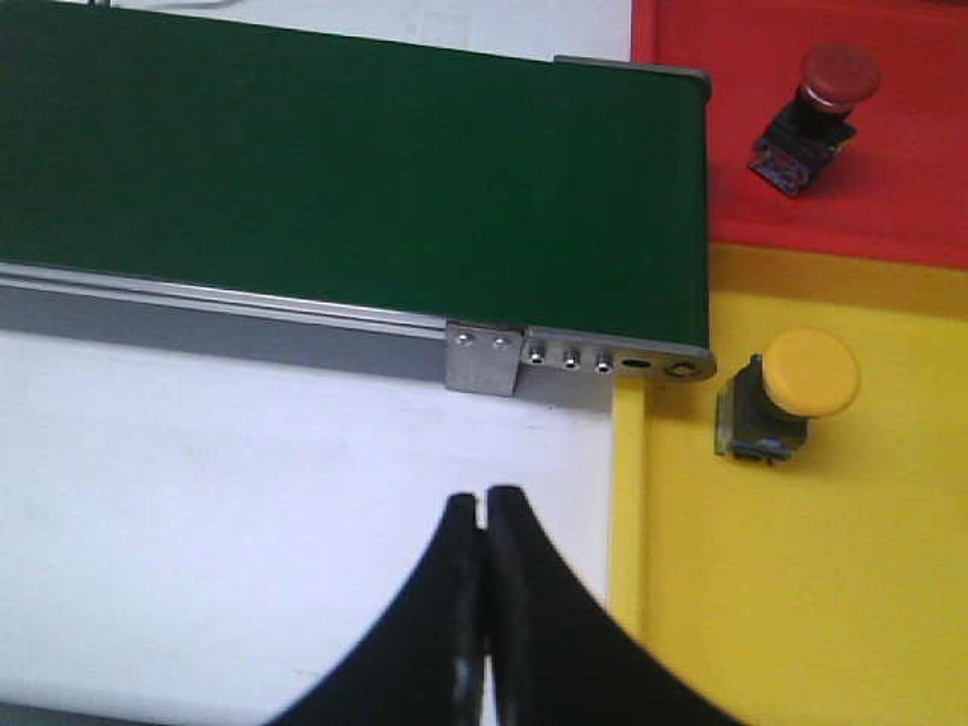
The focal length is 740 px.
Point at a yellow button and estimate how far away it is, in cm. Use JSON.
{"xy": [811, 374], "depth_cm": 29.6}
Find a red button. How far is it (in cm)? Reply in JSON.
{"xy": [841, 71], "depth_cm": 36.6}
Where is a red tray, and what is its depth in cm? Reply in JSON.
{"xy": [893, 200], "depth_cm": 42.8}
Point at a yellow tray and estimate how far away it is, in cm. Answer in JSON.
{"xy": [797, 586], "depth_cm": 33.2}
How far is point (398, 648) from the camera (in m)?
0.073
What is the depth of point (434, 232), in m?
0.328
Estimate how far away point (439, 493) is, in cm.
34.7
